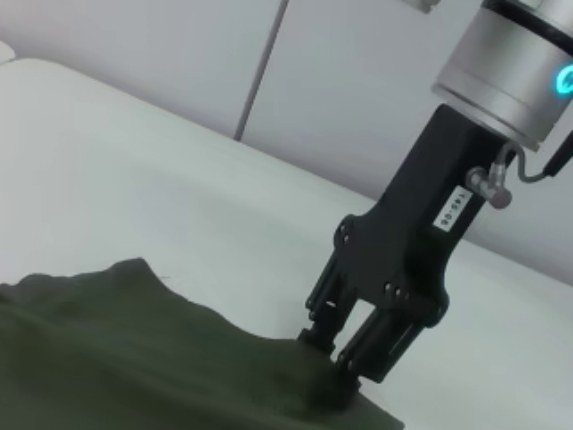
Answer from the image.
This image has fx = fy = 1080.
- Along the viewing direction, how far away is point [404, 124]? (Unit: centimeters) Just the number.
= 81
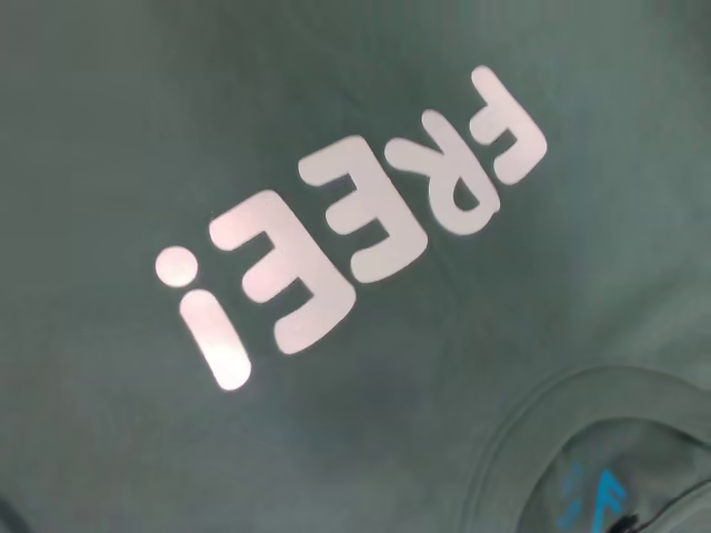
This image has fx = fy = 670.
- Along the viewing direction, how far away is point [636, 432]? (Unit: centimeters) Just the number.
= 27
